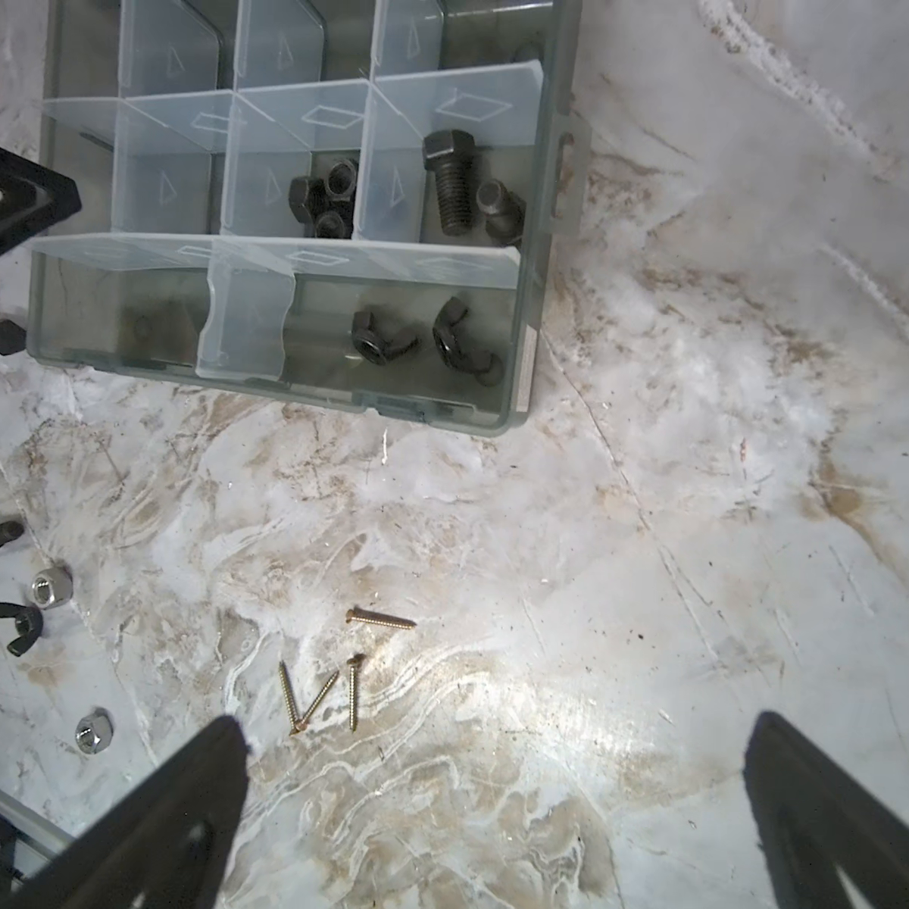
If the screw @ (x=369, y=616) drifted to the right in the image and the silver nut @ (x=51, y=588) didn't move, would the two get closer horizontally?
no
Making a two-panel strip of the bolt @ (x=450, y=149) and the silver nut @ (x=51, y=588) arranged as they are in the photo, which panel goes on the right, the bolt @ (x=450, y=149) or the silver nut @ (x=51, y=588)?
the bolt
If this scene were split into depth-ordered layers for compositing, would the layer for the bolt @ (x=450, y=149) sit above the layer for the silver nut @ (x=51, y=588)?
yes
